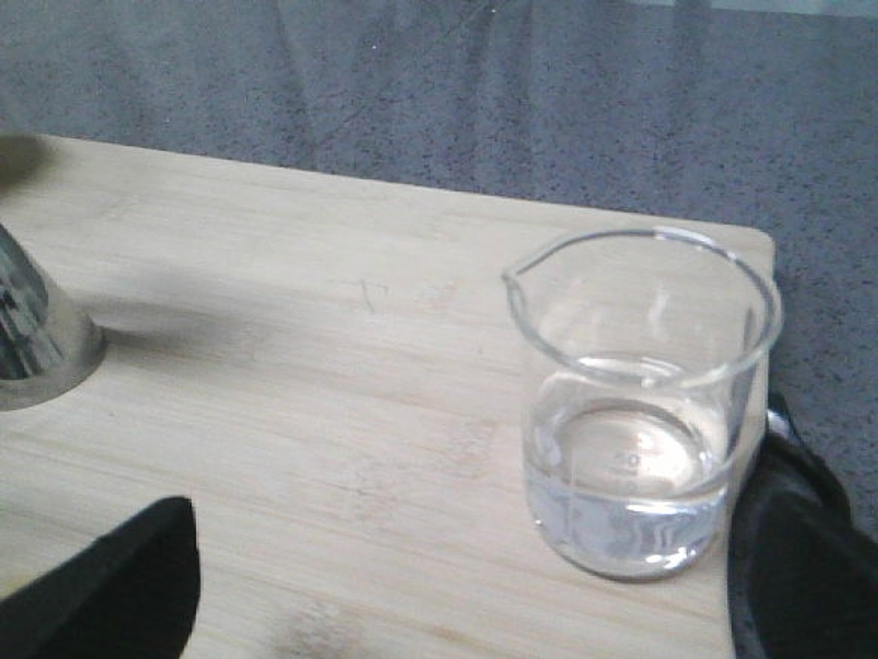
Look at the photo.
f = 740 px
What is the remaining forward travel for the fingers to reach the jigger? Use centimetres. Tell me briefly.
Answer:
I'd say 9.8 cm.
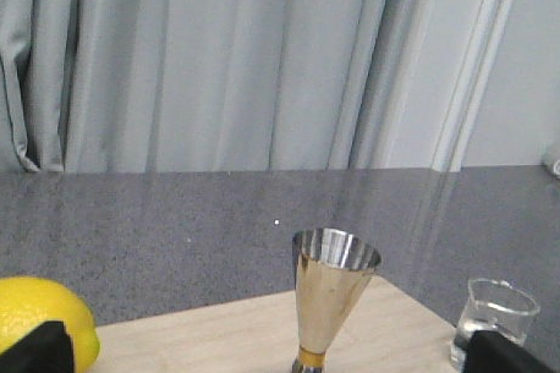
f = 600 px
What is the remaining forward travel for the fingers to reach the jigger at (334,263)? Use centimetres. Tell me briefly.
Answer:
I'd say 18.7 cm.
